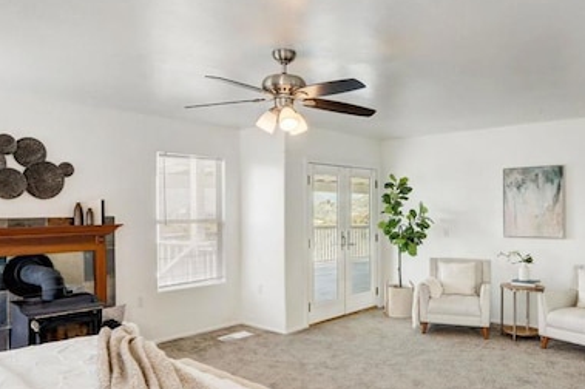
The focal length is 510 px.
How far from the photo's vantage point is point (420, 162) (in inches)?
272

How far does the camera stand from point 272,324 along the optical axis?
6.07m

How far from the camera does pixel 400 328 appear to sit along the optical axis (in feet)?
19.8

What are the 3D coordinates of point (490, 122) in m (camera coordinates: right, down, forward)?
(2.33, -0.84, 5.84)

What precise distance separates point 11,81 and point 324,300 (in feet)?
13.7

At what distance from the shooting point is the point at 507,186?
6019 millimetres

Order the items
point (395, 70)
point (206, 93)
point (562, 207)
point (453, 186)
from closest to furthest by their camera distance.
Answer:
point (395, 70) < point (206, 93) < point (562, 207) < point (453, 186)

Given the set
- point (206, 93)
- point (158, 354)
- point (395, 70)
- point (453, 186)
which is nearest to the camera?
point (158, 354)

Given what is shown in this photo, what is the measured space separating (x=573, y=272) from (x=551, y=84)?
96.3 inches

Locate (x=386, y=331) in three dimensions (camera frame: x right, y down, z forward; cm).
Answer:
(112, 162, 591)

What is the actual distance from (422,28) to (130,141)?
3.58 m

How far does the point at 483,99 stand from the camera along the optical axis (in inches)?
183

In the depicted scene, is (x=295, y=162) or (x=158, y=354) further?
(x=295, y=162)

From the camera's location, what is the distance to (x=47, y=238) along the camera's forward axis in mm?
4807

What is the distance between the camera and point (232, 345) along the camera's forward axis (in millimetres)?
5478

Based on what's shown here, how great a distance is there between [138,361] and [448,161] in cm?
515

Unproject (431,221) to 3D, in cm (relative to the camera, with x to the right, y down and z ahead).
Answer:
(189, 37, 677)

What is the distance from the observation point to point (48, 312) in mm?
4302

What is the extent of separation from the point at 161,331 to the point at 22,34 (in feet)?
11.6

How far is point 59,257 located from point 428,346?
3.74 metres

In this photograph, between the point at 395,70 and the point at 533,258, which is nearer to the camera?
the point at 395,70

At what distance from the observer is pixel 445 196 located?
6649 millimetres

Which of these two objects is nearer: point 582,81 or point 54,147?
point 582,81
